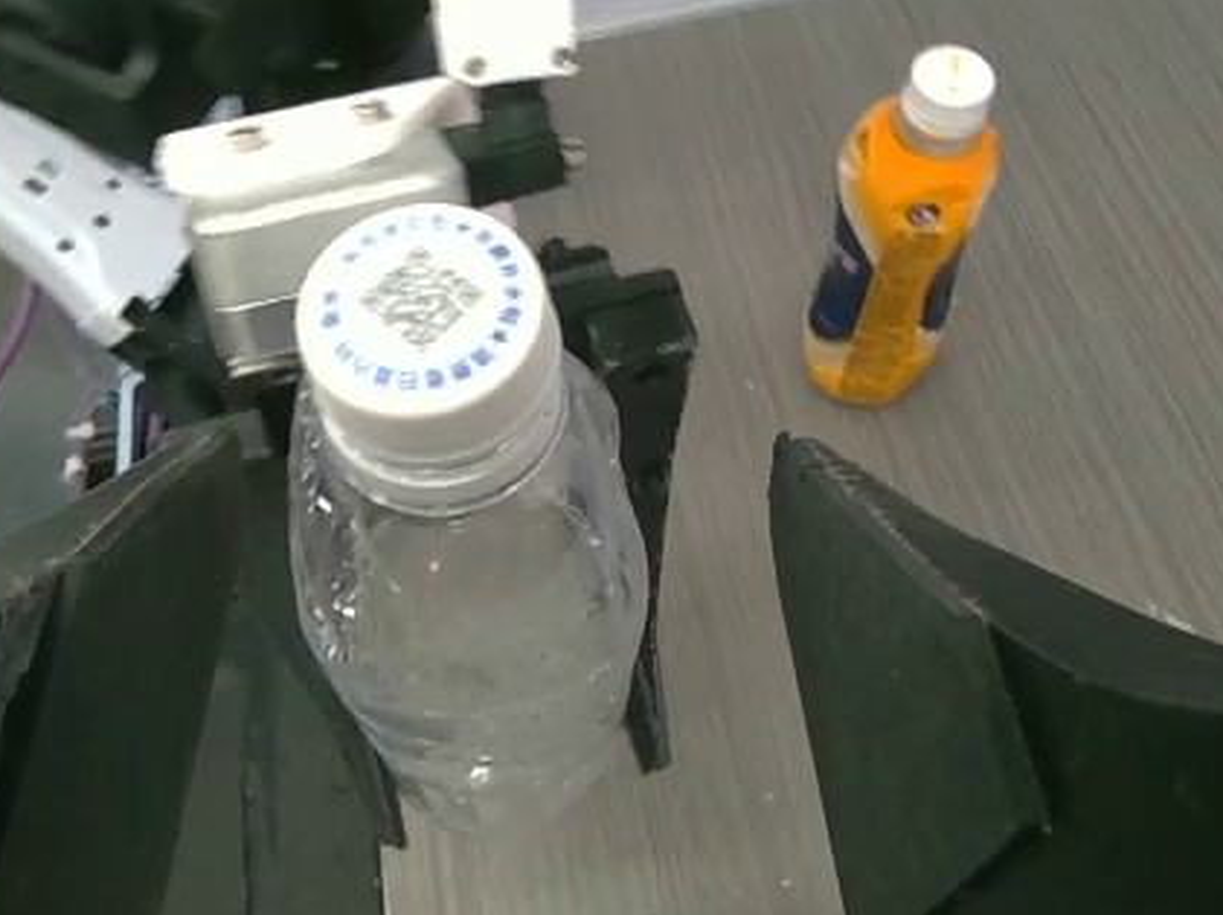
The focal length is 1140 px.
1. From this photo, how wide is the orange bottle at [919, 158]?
I'd say 53 mm.
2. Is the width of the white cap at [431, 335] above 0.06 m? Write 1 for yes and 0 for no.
0
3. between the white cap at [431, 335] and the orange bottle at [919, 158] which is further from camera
I think the orange bottle.
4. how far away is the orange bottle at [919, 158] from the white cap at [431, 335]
Close to 353 mm.
